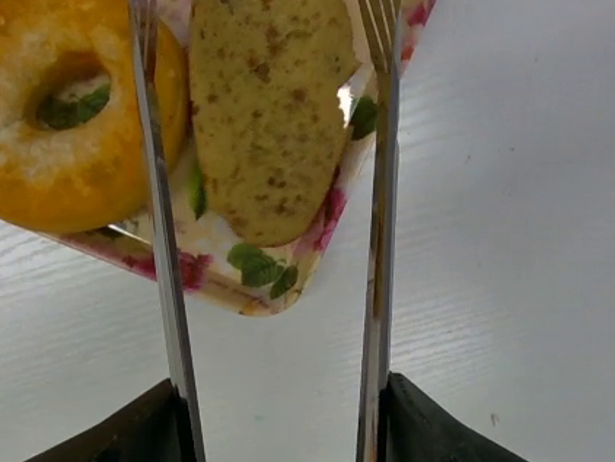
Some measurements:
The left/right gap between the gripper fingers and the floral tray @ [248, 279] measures 19 millimetres left.
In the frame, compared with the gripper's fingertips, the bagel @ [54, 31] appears higher.
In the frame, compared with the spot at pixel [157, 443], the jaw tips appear higher.
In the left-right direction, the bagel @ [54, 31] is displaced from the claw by 79 millimetres left.
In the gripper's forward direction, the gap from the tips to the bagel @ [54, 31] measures 116 millimetres.
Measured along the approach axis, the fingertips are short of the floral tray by 94 millimetres.
